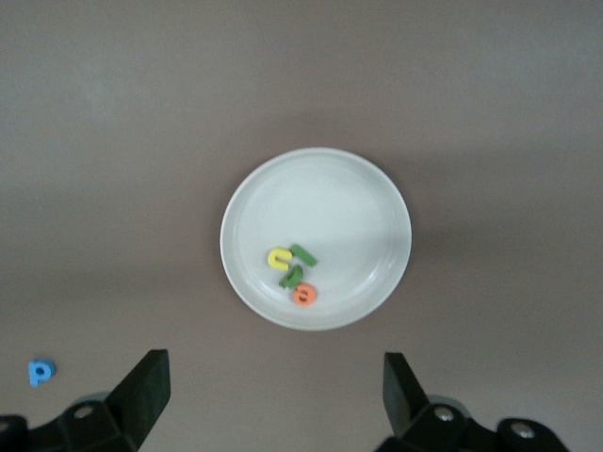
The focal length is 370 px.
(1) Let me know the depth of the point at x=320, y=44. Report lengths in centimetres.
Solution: About 34.8 centimetres from the camera.
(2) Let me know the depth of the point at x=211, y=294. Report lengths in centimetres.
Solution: About 41.9 centimetres from the camera.
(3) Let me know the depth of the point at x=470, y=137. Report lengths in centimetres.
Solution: About 37.7 centimetres from the camera.
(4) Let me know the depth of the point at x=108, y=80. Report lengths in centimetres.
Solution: About 35.1 centimetres from the camera.
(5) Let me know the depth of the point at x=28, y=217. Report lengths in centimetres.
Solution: About 38.7 centimetres from the camera.
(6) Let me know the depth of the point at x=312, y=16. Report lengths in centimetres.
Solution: About 34.1 centimetres from the camera.
